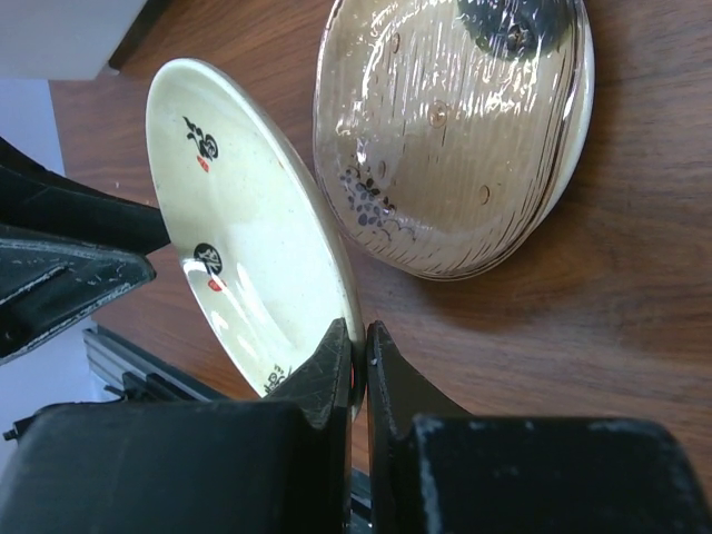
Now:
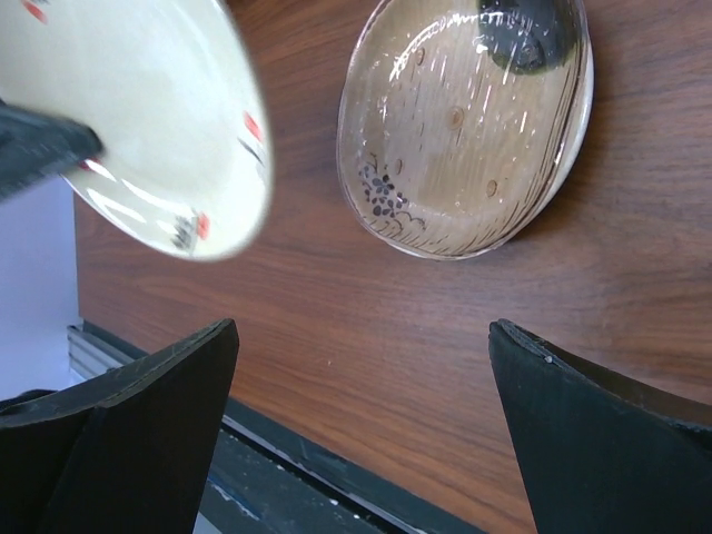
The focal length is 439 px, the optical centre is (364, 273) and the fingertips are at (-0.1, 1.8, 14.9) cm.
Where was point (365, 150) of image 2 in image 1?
[345, 152]
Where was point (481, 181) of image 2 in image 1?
[471, 187]
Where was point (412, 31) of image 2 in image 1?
[384, 15]
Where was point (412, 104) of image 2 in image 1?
[390, 98]
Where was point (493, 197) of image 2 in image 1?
[486, 205]
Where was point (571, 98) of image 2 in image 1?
[569, 89]
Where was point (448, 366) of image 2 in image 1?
[452, 381]
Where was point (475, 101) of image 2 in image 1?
[460, 94]
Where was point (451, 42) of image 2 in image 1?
[428, 26]
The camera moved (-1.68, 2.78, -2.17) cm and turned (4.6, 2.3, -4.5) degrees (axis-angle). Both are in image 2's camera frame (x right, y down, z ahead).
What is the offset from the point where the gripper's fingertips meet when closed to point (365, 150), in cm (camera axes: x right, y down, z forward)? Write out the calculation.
In image 1: (345, 152)
Lens distortion: small
Corrected for the turn = (345, 152) rotated by (-4.6, -2.3, 4.5) degrees = (336, 187)
Shift in y = 187 - 150 = 37 px
Pixels from centre = 187 - 273 = -86 px
Depth = (focal length * move down - pixels from centre * move ahead) / shift = (439 * 2.78 - (-86) * (-2.17)) / 37 = (1220.42 - 186.62) / 37 = 1033.8 / 37 = 27.9 cm
Right of the camera = (x - centre x) * depth / focal length = (365 - 364) * 27.9 / 439 = 0.1 cm
Down from the camera = (y - centre y) * depth / focal length = (150 - 273) * 27.9 / 439 = -7.8 cm
From the fingertips = (right, down, depth) - fingertips = (0.1, -7.8, 27.9) - (-0.1, 1.8, 14.9) = (0.2, -9.6, 13.0) cm
Would the fingertips close on that exact spot? no
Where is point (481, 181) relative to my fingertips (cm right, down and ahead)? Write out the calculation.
In image 1: (471, 187)
Lens distortion: small
Corrected for the turn = (471, 187) rotated by (-4.6, -2.3, 4.5) degrees = (456, 231)
Shift in y = 231 - 181 = 50 px
Pixels from centre = 231 - 273 = -42 px
Depth = (focal length * move down - pixels from centre * move ahead) / shift = (439 * 2.78 - (-42) * (-2.17)) / 50 = (1220.42 - 91.14) / 50 = 1129.28 / 50 = 22.6 cm
Right of the camera = (x - centre x) * depth / focal length = (481 - 364) * 22.6 / 439 = 6.0 cm
Down from the camera = (y - centre y) * depth / focal length = (181 - 273) * 22.6 / 439 = -4.7 cm
From the fingertips = (right, down, depth) - fingertips = (6.0, -4.7, 22.6) - (-0.1, 1.8, 14.9) = (6.1, -6.5, 7.7) cm
Would the fingertips close on that exact spot? no
